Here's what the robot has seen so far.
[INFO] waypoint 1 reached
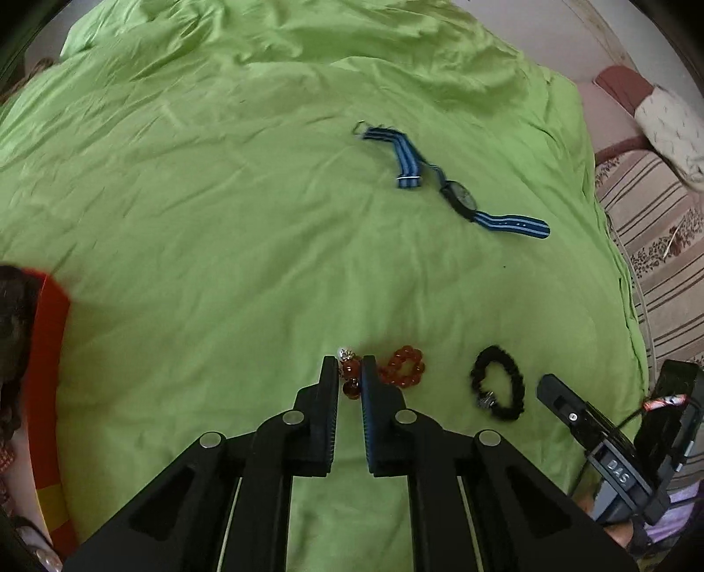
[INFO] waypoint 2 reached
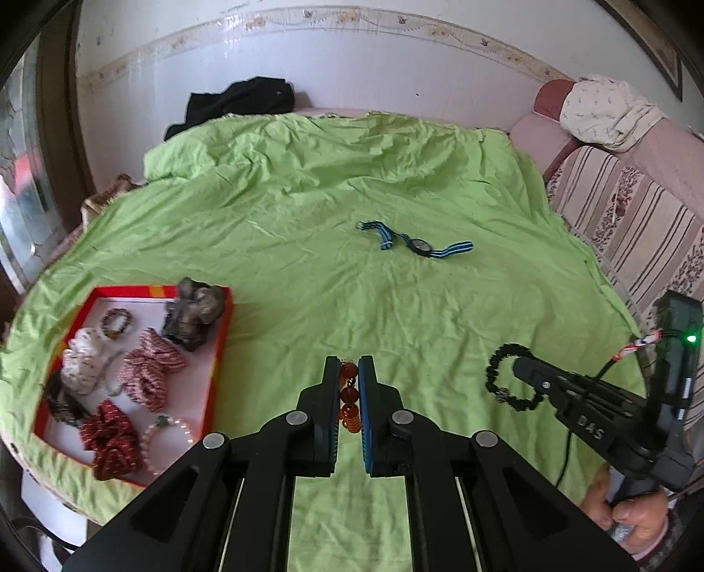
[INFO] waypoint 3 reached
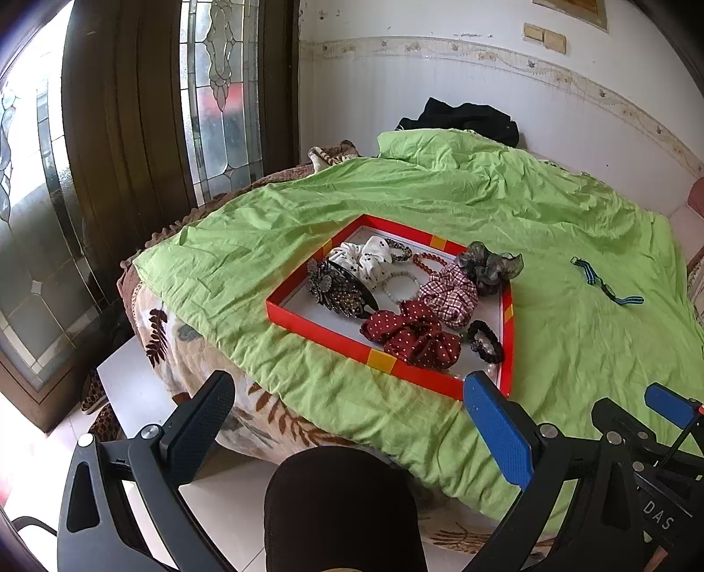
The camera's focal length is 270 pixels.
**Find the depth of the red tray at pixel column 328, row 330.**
25.3cm.

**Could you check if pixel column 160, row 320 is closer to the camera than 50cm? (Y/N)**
Y.

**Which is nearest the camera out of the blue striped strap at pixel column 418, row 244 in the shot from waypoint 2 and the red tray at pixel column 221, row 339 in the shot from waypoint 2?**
The red tray.

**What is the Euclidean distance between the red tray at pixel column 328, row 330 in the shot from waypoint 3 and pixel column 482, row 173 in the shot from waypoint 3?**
66.3cm.

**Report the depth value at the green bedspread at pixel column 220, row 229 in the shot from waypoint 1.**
14.4cm.

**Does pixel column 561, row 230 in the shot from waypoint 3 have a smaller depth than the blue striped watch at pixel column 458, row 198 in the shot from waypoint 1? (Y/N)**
N.

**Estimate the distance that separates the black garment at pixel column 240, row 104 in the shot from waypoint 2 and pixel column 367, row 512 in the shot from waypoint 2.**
89.2cm.

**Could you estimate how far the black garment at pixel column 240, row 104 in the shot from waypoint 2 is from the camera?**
57.9cm.

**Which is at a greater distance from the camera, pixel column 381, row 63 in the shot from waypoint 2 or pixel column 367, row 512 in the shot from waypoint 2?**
Pixel column 381, row 63 in the shot from waypoint 2.

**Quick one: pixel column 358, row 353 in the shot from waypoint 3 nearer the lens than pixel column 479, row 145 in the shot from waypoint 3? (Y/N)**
Y.

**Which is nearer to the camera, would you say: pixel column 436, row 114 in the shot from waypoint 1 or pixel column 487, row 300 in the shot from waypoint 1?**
Pixel column 487, row 300 in the shot from waypoint 1.

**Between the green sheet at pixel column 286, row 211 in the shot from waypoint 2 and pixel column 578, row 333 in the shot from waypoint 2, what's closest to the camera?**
Pixel column 578, row 333 in the shot from waypoint 2.

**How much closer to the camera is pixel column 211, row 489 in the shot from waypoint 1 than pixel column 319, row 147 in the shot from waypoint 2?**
52.2cm.

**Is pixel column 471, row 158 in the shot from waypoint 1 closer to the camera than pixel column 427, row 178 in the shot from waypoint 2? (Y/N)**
Y.

